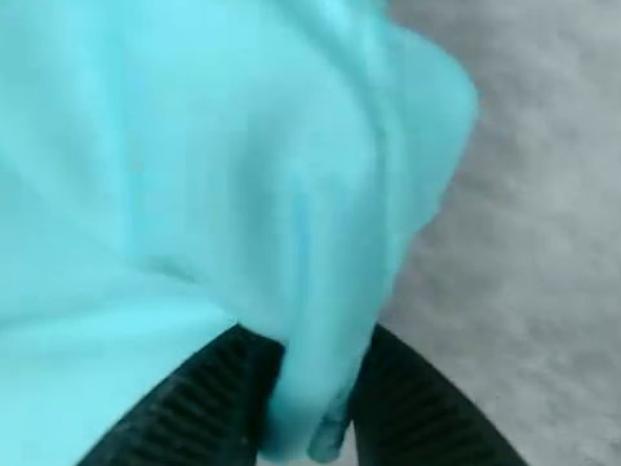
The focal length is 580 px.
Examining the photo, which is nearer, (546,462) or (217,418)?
(217,418)

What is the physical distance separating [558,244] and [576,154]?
20 millimetres

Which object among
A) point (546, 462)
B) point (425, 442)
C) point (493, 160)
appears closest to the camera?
point (425, 442)

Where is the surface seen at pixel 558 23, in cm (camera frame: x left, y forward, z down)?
(-4.2, 9.9, -3.6)

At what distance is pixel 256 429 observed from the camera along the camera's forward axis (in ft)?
0.354

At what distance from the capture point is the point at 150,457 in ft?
0.291

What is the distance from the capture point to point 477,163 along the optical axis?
11.3 cm

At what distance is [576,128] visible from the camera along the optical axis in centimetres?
10.7

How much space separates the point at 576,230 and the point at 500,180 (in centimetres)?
2.0

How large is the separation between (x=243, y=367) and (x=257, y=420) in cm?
1.0

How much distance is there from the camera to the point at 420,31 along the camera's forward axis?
0.334 feet

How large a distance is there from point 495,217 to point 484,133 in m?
0.018

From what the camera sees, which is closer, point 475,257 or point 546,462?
point 475,257

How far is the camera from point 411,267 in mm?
127

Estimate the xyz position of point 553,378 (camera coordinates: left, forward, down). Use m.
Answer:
(-0.058, 0.137, 0.035)

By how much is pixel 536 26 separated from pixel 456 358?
7.5cm

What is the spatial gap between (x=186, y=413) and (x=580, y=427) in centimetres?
10.1

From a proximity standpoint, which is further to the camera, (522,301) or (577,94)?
(522,301)

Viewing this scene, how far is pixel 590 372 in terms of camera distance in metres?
0.134

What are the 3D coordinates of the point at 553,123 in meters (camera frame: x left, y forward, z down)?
(-0.045, 0.107, -0.020)

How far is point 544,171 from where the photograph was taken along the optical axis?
0.112 metres

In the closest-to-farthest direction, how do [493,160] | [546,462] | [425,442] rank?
[425,442], [493,160], [546,462]

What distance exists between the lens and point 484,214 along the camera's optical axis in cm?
11.8
